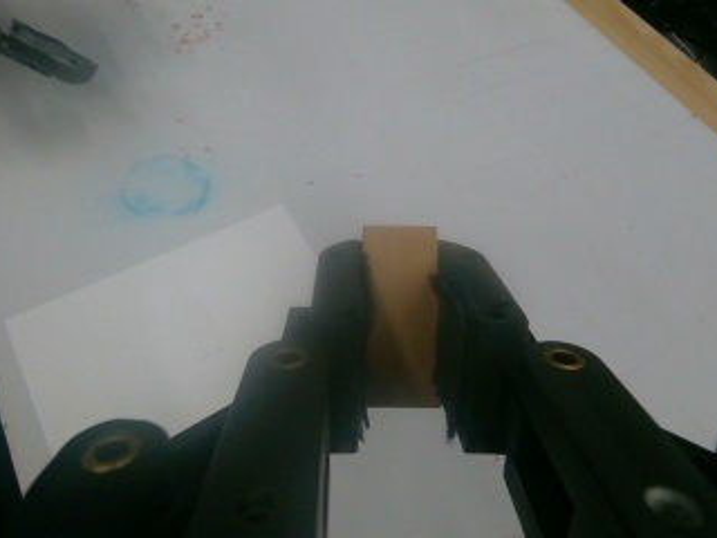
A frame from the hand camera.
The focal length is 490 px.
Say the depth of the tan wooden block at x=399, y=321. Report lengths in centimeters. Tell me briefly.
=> Looks like 10 centimeters.
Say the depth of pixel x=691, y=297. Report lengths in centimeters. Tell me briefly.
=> Looks like 29 centimeters.
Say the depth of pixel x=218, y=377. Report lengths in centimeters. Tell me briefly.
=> Looks like 23 centimeters.
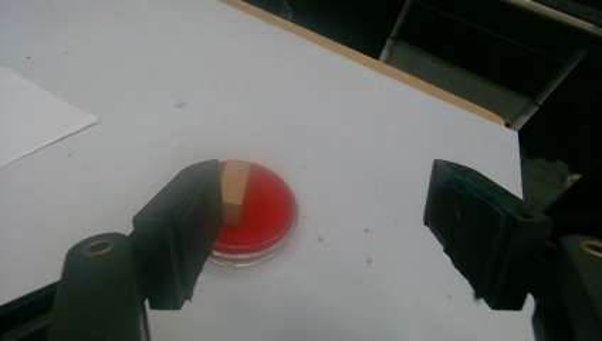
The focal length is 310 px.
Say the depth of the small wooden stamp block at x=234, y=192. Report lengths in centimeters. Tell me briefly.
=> Looks like 18 centimeters.
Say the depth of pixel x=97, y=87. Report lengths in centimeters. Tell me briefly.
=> Looks like 28 centimeters.
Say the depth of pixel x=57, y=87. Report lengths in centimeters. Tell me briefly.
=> Looks like 26 centimeters.
